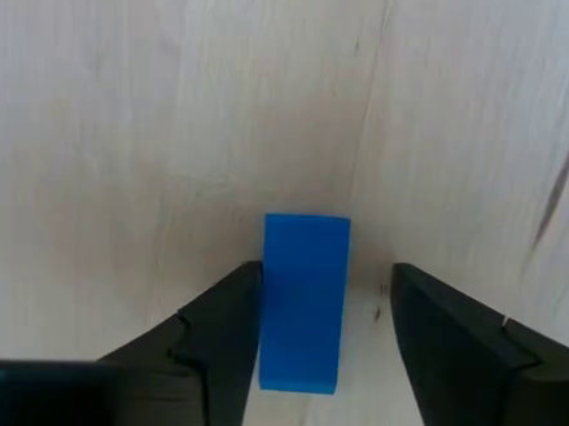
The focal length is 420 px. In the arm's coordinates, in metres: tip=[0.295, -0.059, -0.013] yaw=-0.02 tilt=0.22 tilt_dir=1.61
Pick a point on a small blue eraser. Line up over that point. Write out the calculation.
Small blue eraser: pixel (305, 297)
Going straight down, the gripper lands at: (321, 284)
Error right in the image ≈ -0.004 m
Error up in the image ≈ 0.003 m
Image right, in the arm's axes = (cos(yaw), sin(yaw)) = (cos(-0.02), sin(-0.02)) = (1.000, -0.020)
Image up, in the arm's axes = (-sin(yaw), cos(yaw)) = (0.020, 1.000)
Move = error right · image right + error up · image up = -0.004 · (1.000, -0.020) + 0.003 · (0.020, 1.000) = (-0.004, 0.003) m
Goal = tip + move = (0.295, -0.059) + (-0.004, 0.003) = (0.291, -0.056) m
Length of the move = √((-0.004)² + 0.003²) = 0.005 m
Lined up before the move (within 0.02 m)? 0.005 < 0.02, so yes
